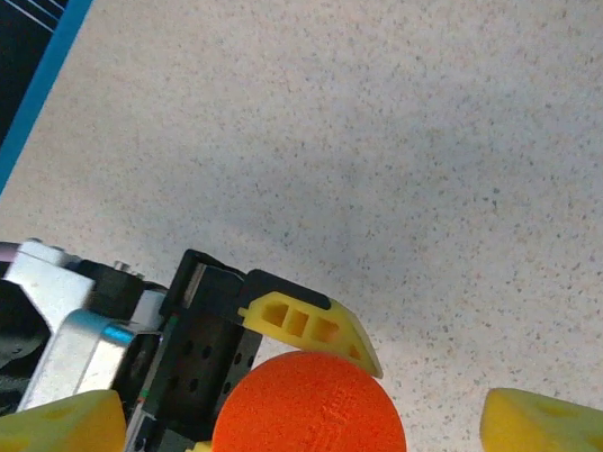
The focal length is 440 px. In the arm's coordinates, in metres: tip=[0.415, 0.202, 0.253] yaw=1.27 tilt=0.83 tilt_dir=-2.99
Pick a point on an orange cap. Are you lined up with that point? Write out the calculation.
Orange cap: at (309, 441)
Where the gripper would land if lowered straight down: (344, 403)
Error right in the picture ~ -0.007 m
Error up in the picture ~ -0.010 m
Picture right, in the arm's axes = (cos(yaw), sin(yaw)) = (cos(1.27), sin(1.27)) = (0.296, 0.955)
Picture up, in the arm's axes = (-sin(yaw), cos(yaw)) = (-0.955, 0.296)
Move = error right * picture right + error up * picture up = -0.007 * (0.296, 0.955) + (-0.010) * (-0.955, 0.296) = (0.007, -0.010) m
Target = tip + move = (0.415, 0.202) + (0.007, -0.010) = (0.422, 0.192) m
Distance to move = sqrt(0.007**2 + (-0.010)**2) = 0.012 m
Lined up (within 0.02 m)? 0.012 < 0.02, so yes
